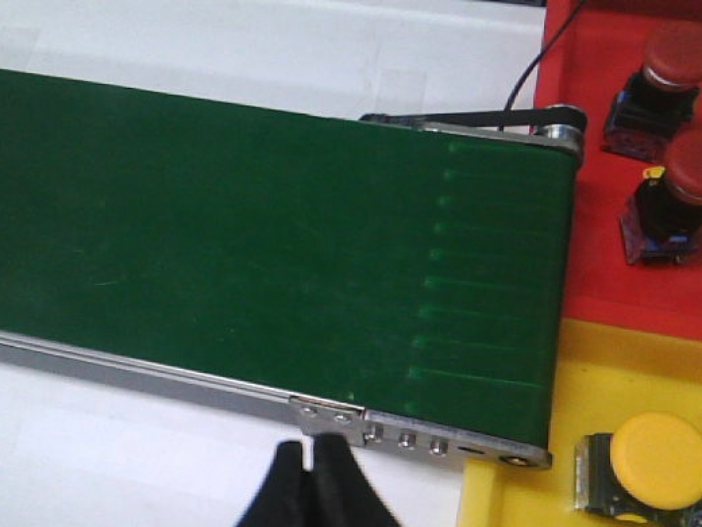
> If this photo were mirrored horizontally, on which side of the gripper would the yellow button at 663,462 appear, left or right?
Left
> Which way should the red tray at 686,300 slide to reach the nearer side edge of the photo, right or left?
Right
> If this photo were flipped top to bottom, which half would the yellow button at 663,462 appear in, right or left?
Right
